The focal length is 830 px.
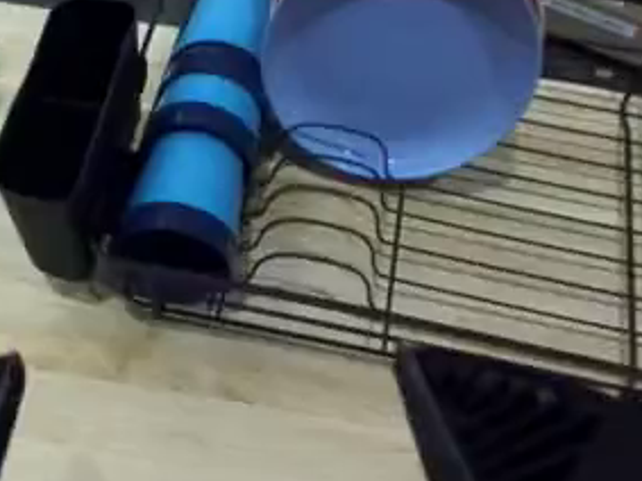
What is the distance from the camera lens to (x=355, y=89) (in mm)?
585

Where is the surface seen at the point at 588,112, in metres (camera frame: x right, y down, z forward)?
(0.207, -0.100, 0.701)

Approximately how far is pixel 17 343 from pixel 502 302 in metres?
0.331

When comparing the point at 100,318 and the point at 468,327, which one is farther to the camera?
the point at 468,327

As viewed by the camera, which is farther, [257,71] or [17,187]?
[257,71]

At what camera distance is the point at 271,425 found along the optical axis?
521 millimetres

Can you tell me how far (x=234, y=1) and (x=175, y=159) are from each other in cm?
14.7

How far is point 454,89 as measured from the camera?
58.0 cm

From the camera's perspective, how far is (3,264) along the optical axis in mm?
550

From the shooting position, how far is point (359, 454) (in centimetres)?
52.1

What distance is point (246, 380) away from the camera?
1.754 ft

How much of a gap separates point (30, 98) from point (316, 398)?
0.258 m

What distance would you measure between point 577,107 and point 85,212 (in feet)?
1.385

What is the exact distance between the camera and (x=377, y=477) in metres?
0.515

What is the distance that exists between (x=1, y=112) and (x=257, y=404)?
30.3 centimetres

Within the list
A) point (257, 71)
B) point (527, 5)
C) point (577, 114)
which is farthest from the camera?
point (577, 114)

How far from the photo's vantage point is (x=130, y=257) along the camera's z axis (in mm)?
517

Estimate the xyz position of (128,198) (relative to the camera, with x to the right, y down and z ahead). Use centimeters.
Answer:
(-12.2, -2.7, 51.5)

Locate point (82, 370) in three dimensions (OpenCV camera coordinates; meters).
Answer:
(-0.154, 0.085, 0.520)

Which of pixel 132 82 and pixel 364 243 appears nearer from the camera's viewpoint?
pixel 132 82

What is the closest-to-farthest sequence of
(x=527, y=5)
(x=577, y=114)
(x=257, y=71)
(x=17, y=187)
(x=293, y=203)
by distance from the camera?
(x=17, y=187), (x=527, y=5), (x=257, y=71), (x=293, y=203), (x=577, y=114)

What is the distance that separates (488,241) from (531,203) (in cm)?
5.0

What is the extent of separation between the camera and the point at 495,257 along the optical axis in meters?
0.615
